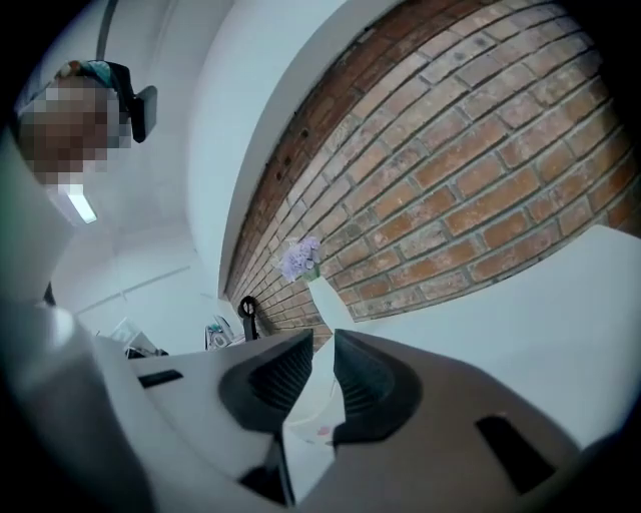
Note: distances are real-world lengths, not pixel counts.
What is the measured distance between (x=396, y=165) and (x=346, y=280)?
1.204ft

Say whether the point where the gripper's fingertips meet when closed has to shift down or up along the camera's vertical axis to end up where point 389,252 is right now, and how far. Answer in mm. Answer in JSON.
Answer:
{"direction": "up", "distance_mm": 68}

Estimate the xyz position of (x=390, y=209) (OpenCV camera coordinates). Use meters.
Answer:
(0.165, -0.120, 0.346)

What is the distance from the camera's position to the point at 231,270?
1421 millimetres

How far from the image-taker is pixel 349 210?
1.375ft

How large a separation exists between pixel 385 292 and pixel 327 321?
190 mm

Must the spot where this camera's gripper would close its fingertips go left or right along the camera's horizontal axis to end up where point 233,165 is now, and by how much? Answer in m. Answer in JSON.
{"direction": "left", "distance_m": 0.344}

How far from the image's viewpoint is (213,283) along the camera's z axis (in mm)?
1801

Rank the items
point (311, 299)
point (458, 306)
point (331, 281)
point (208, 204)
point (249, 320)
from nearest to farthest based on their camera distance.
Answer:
point (458, 306)
point (331, 281)
point (311, 299)
point (208, 204)
point (249, 320)

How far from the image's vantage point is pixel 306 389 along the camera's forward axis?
0.296 metres

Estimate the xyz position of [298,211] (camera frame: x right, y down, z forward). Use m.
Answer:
(-0.091, -0.175, 0.549)

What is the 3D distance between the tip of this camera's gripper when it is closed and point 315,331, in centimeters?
70.9

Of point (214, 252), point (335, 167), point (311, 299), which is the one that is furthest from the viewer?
point (214, 252)

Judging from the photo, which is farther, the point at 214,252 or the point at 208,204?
the point at 214,252

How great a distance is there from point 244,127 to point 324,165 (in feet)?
1.016

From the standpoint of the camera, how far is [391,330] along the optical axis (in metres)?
0.361

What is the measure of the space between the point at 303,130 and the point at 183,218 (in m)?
3.237

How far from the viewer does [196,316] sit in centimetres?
186.8

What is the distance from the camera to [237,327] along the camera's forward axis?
2158 mm

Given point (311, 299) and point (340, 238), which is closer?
point (340, 238)

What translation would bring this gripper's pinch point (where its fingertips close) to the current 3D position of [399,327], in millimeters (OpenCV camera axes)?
(204, 125, 244)

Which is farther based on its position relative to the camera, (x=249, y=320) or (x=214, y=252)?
(x=214, y=252)

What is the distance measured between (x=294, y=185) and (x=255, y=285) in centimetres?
84.1

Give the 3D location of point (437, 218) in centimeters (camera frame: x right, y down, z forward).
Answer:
(25.2, -8.8, 28.3)

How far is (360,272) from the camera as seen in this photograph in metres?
0.460

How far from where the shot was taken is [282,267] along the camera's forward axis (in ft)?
1.276

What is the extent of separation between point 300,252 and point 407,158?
33.3cm
